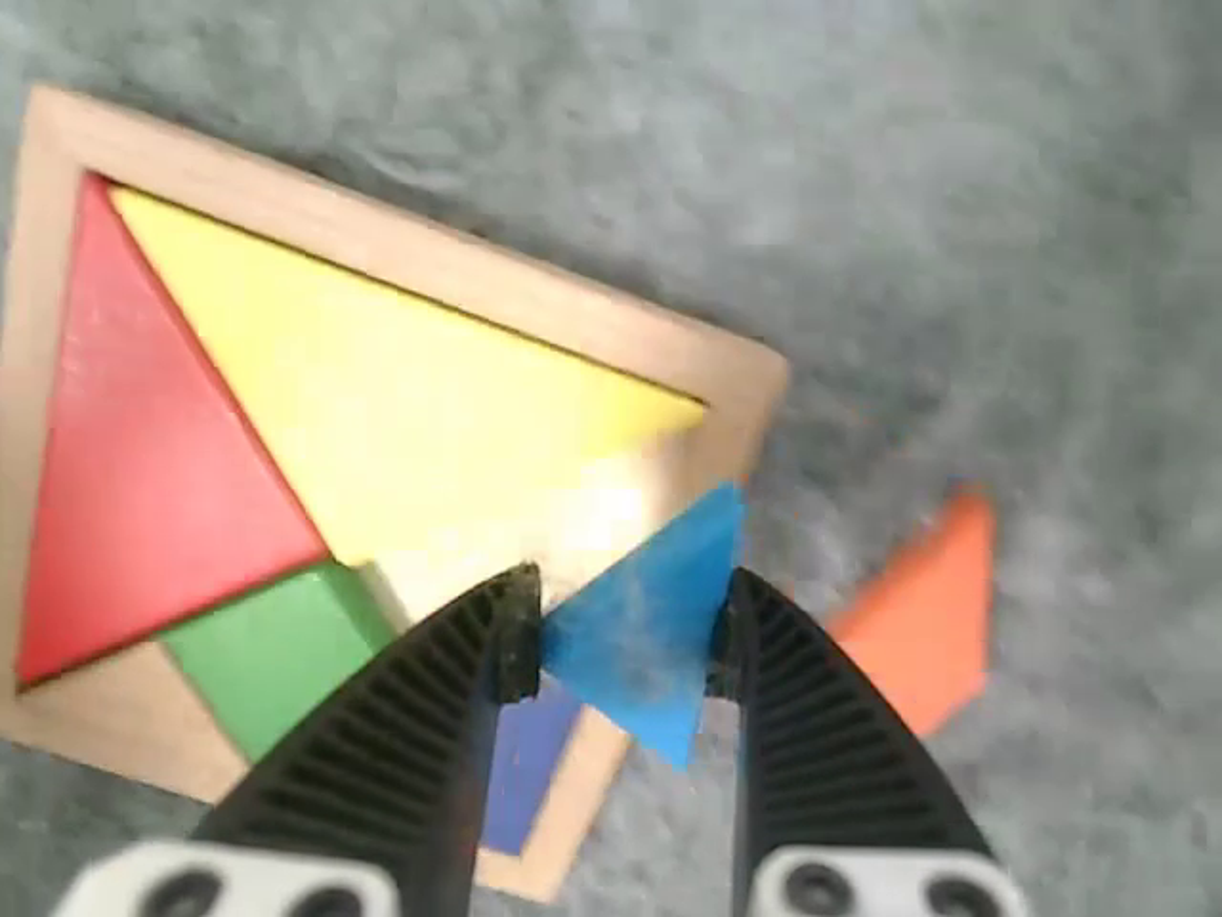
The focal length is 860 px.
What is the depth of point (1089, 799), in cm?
17.4
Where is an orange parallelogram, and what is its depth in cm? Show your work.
Pixel: (917, 608)
Endpoints: (893, 557), (987, 655)
Size in pixels = sqrt((987 - 893)**2 + (655 - 557)**2) = 136 px
Physical size ~ 2.4 cm
Distance from the camera = focal length * physical size / size in pixels = 860 * 2.4 / 136 = 15.2 cm
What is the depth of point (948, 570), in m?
0.15
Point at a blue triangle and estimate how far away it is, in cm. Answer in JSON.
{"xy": [650, 633], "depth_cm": 11.6}
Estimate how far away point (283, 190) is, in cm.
13.3
